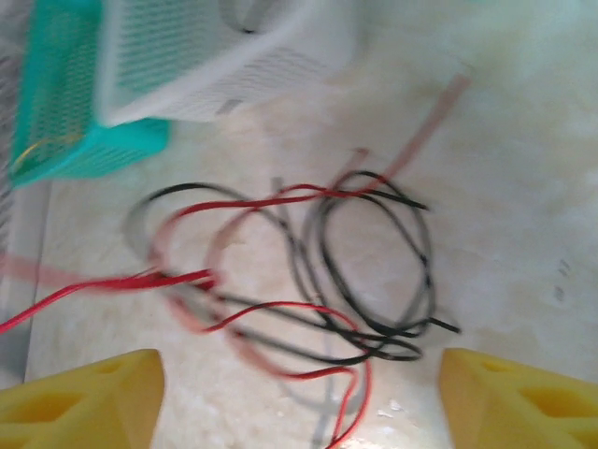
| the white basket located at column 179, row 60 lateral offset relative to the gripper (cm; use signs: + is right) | -12.9 |
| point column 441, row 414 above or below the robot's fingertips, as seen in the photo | below |
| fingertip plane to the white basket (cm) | 36.9 |
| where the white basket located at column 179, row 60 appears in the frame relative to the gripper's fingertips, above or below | above |
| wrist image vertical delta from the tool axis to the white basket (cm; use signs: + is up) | 6.4 |
